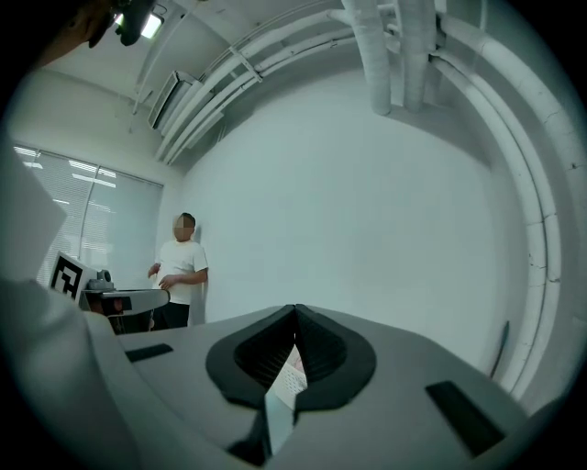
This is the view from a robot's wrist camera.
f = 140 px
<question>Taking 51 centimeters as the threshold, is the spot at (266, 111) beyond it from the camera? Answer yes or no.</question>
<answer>Yes</answer>
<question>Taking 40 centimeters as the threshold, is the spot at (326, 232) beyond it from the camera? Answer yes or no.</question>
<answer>Yes</answer>
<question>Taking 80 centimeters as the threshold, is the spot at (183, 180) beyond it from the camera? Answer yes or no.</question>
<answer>Yes</answer>
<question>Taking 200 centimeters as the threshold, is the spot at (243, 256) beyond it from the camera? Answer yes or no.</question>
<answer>No</answer>
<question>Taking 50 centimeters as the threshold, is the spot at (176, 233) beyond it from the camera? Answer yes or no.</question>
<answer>Yes</answer>
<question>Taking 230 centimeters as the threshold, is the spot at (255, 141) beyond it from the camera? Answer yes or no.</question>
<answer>No</answer>
